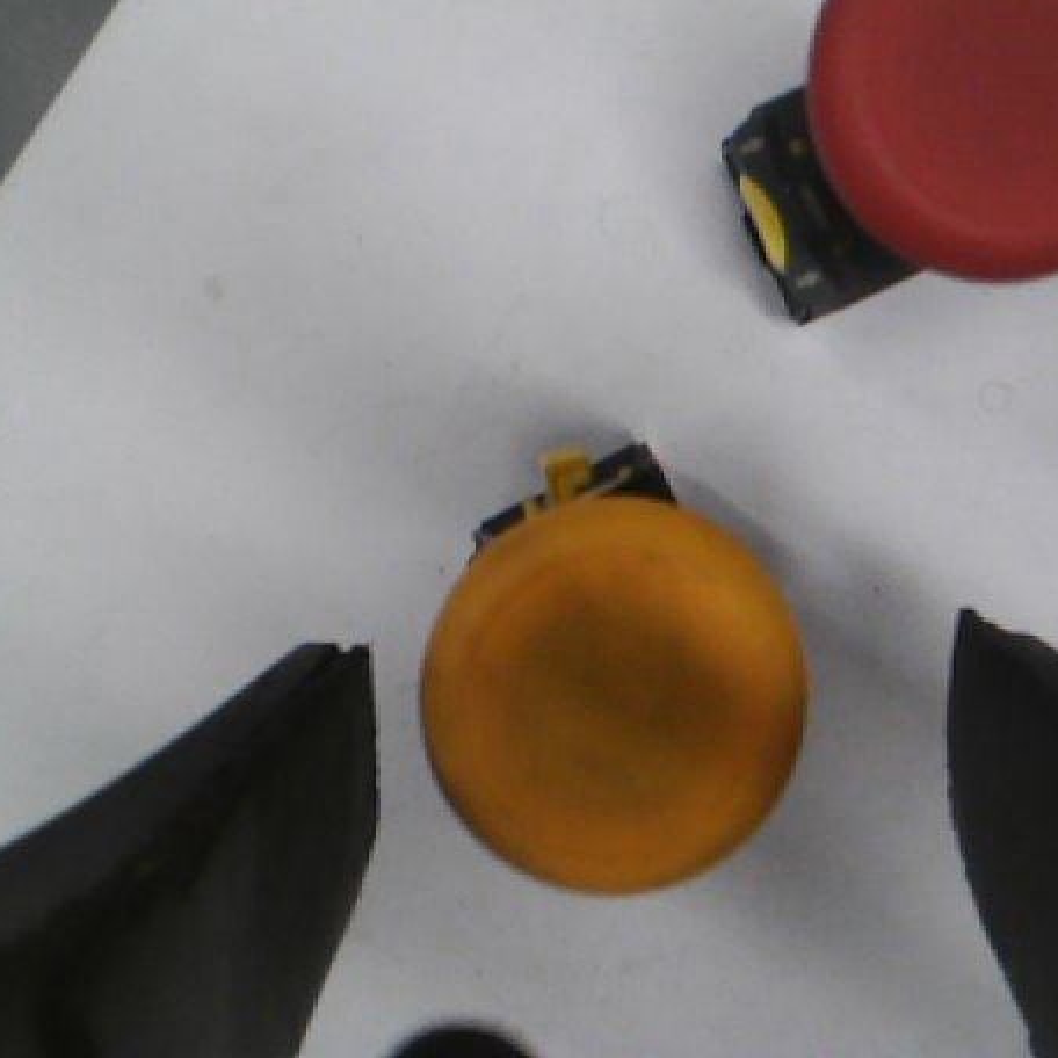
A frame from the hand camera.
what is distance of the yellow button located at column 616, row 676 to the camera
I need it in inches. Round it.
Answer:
4 inches.
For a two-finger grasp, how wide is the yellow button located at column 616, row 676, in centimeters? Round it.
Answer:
Just about 4 centimeters.
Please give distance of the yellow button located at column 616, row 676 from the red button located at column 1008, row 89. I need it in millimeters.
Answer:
About 69 millimeters apart.
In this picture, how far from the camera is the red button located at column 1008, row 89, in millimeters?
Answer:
Somewhere near 112 millimeters.
